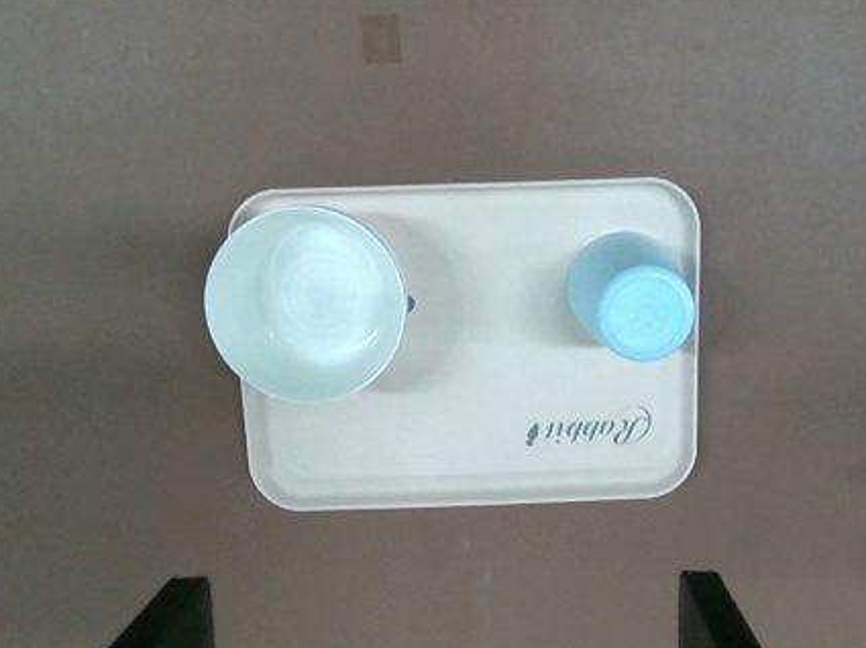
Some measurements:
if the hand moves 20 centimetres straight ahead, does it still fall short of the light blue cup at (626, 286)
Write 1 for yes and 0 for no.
1
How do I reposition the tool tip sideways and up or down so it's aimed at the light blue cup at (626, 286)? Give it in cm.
Right 8.0 centimetres and up 4.0 centimetres.
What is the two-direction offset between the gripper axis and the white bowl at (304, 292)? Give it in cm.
Left 11.5 centimetres and up 3.1 centimetres.
